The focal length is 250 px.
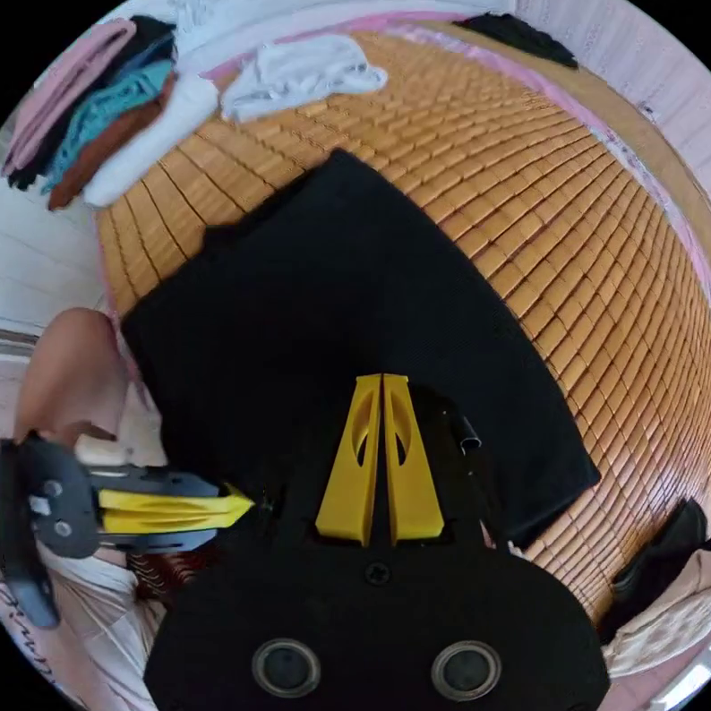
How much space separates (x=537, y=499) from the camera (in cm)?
18.7

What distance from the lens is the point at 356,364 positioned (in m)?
0.214

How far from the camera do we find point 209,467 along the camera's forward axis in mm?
229

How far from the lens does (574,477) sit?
18.4cm
